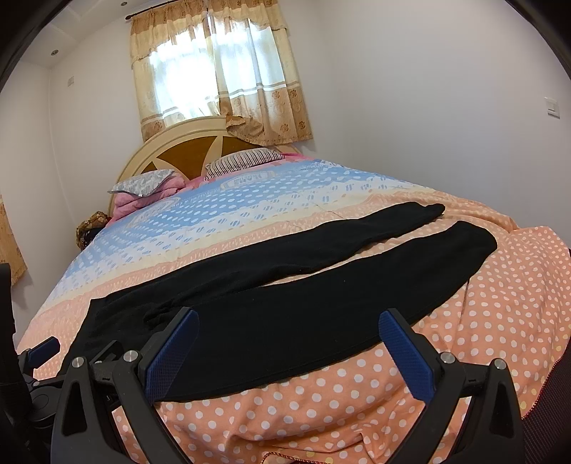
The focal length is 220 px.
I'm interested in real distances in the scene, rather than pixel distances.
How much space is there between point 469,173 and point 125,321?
1494 mm

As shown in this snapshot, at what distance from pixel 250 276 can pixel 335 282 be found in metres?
0.134

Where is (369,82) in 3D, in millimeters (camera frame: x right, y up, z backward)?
(601, 1200, -1232)

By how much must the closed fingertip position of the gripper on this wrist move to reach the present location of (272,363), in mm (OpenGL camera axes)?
(-19, -92, -86)

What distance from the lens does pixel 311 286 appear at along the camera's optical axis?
311 millimetres

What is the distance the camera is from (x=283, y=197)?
73.0cm

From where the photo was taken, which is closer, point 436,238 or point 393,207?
point 436,238

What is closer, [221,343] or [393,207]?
[221,343]

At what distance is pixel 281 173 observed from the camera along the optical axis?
1.100 m

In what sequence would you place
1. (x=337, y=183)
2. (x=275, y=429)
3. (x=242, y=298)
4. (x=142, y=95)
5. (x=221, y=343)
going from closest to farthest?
(x=275, y=429) < (x=221, y=343) < (x=242, y=298) < (x=337, y=183) < (x=142, y=95)

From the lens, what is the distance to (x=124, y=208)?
1.186 meters

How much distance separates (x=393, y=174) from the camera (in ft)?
4.759

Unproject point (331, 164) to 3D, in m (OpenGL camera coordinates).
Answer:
(0.230, 0.434, -1.125)

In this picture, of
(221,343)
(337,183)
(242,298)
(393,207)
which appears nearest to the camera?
(221,343)

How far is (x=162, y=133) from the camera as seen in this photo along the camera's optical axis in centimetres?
145.8

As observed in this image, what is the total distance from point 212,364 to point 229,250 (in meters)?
0.288

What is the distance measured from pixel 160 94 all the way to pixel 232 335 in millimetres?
2024

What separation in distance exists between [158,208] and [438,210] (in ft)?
4.071

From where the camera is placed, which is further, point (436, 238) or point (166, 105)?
point (166, 105)

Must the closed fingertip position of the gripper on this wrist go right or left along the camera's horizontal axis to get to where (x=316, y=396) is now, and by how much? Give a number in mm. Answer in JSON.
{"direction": "right", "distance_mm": 26}

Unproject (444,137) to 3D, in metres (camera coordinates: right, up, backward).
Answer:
(0.886, 0.608, -0.909)

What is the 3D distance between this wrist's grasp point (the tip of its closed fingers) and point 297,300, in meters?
0.169

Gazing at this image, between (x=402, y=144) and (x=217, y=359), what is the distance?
5.122 ft

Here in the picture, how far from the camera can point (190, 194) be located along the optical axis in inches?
45.25

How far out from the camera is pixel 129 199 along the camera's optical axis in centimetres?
119.4

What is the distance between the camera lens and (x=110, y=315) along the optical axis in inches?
12.56

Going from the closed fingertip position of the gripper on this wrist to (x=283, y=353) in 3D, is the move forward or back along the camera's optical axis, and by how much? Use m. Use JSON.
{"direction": "forward", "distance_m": 0.096}
